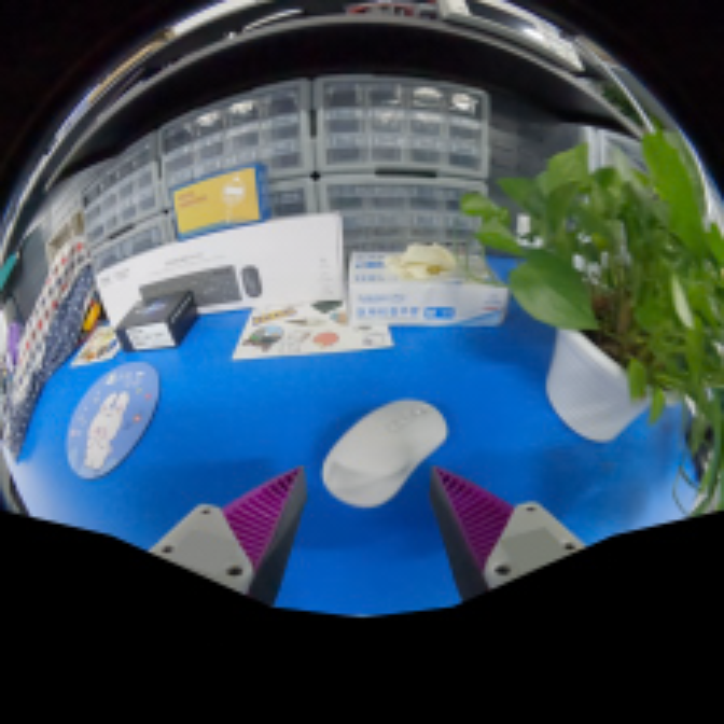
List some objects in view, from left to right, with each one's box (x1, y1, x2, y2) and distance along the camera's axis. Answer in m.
small black box: [116, 291, 197, 352], 0.337 m
yellow blue box: [171, 165, 272, 239], 0.318 m
sticker sheet: [233, 301, 394, 359], 0.384 m
clear plastic drawer cabinet: [268, 178, 317, 217], 0.378 m
clear plastic drawer cabinet: [317, 175, 488, 255], 0.412 m
white computer mouse: [323, 401, 449, 507], 0.198 m

